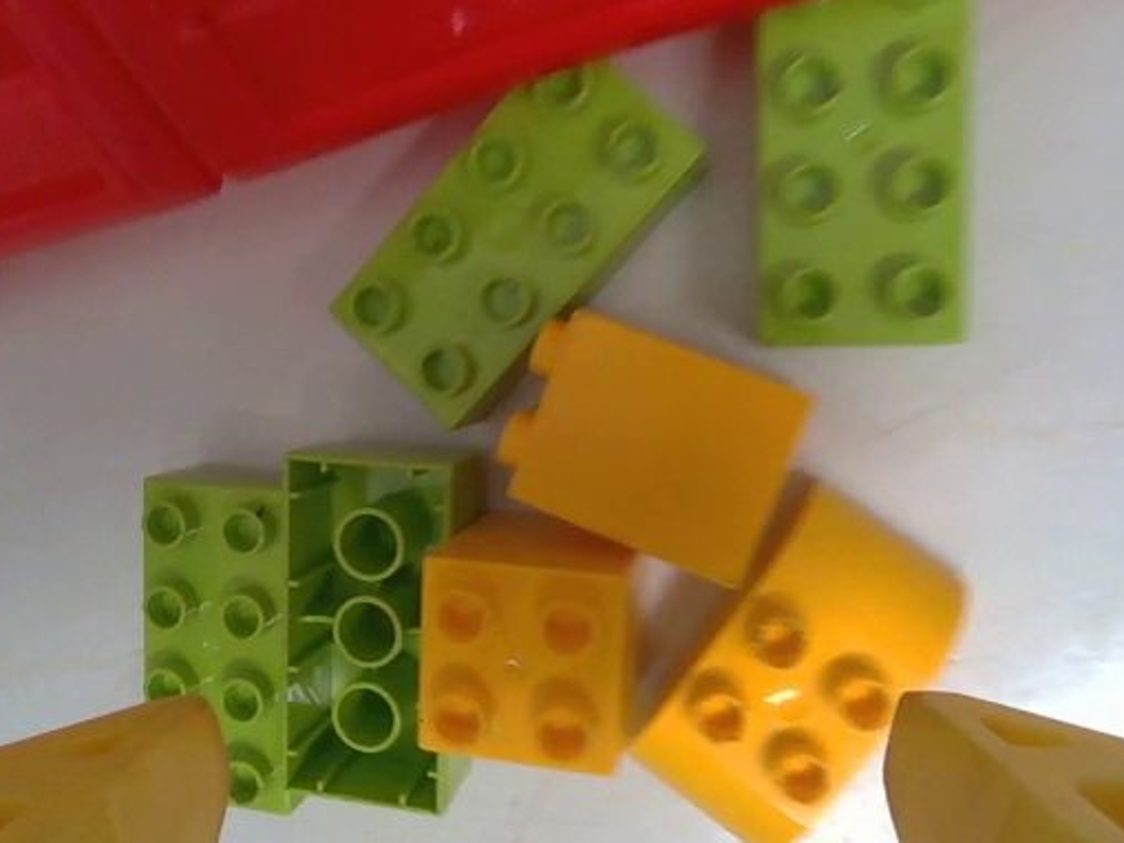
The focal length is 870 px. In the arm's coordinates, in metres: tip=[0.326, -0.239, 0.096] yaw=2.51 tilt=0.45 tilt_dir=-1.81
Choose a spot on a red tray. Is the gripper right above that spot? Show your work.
Red tray: pixel (387, 23)
Spot straight below the gripper: (598, 642)
Error right in the image: about -0.028 m
Error up in the image: about 0.091 m
Image right, in the arm's axes = (cos(yaw), sin(yaw)) = (cos(2.51), sin(2.51)) = (-0.807, 0.590)
Image up, in the arm's axes = (-sin(yaw), cos(yaw)) = (-0.590, -0.807)
Move = error right * image right + error up * image up = -0.028 * (-0.807, 0.590) + 0.091 * (-0.590, -0.807) = (-0.031, -0.090) m
Target = tip + move = (0.326, -0.239) + (-0.031, -0.090) = (0.295, -0.329) m
Length of the move = sqrt((-0.031)^2 + (-0.090)^2) = 0.095 m
Lined up (within 0.02 m)? 0.095 >= 0.02, so no
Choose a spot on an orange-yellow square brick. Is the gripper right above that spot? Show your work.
Orange-yellow square brick: pixel (528, 643)
Spot straight below the gripper: (598, 642)
Error right in the image: about -0.011 m
Error up in the image: about 0.000 m
Image right, in the arm's axes = (cos(yaw), sin(yaw)) = (cos(2.51), sin(2.51)) = (-0.807, 0.590)
Image up, in the arm's axes = (-sin(yaw), cos(yaw)) = (-0.590, -0.807)
Move = error right * image right + error up * image up = -0.011 * (-0.807, 0.590) + 0.000 * (-0.590, -0.807) = (0.009, -0.006) m
Target = tip + move = (0.326, -0.239) + (0.009, -0.006) = (0.335, -0.245) m
Length of the move = sqrt(0.009^2 + (-0.006)^2) = 0.011 m
Lined up (within 0.02 m)? 0.011 < 0.02, so yes
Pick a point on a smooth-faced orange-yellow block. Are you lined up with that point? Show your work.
Smooth-faced orange-yellow block: pixel (661, 444)
Spot straight below the gripper: (598, 642)
Error right in the image: about 0.009 m
Error up in the image: about 0.029 m
Image right, in the arm's axes = (cos(yaw), sin(yaw)) = (cos(2.51), sin(2.51)) = (-0.807, 0.590)
Image up, in the arm's axes = (-sin(yaw), cos(yaw)) = (-0.590, -0.807)
Move = error right * image right + error up * image up = 0.009 * (-0.807, 0.590) + 0.029 * (-0.590, -0.807) = (-0.024, -0.018) m
Target = tip + move = (0.326, -0.239) + (-0.024, -0.018) = (0.302, -0.257) m
Length of the move = sqrt((-0.024)^2 + (-0.018)^2) = 0.030 m
Lined up (within 0.02 m)? 0.030 >= 0.02, so no
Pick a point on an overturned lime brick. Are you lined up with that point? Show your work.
Overturned lime brick: pixel (372, 632)
Spot straight below the gripper: (598, 642)
Error right in the image: about -0.046 m
Error up in the image: about -0.006 m
Image right, in the arm's axes = (cos(yaw), sin(yaw)) = (cos(2.51), sin(2.51)) = (-0.807, 0.590)
Image up, in the arm's axes = (-sin(yaw), cos(yaw)) = (-0.590, -0.807)
Move = error right * image right + error up * image up = -0.046 * (-0.807, 0.590) + (-0.006) * (-0.590, -0.807) = (0.041, -0.022) m
Target = tip + move = (0.326, -0.239) + (0.041, -0.022) = (0.367, -0.261) m
Length of the move = sqrt(0.041^2 + (-0.022)^2) = 0.047 m
Lined up (within 0.02 m)? 0.047 >= 0.02, so no
